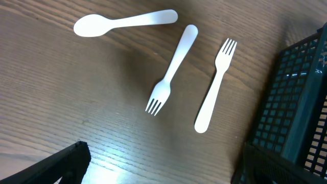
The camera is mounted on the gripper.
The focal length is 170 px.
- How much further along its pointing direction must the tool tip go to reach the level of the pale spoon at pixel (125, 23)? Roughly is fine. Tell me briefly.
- 207 millimeters or so.
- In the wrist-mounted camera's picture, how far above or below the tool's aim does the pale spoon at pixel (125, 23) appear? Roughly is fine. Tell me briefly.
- Shift 55 millimeters up to line up.
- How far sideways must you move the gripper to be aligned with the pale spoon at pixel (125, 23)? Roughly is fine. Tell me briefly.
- About 61 millimeters left.
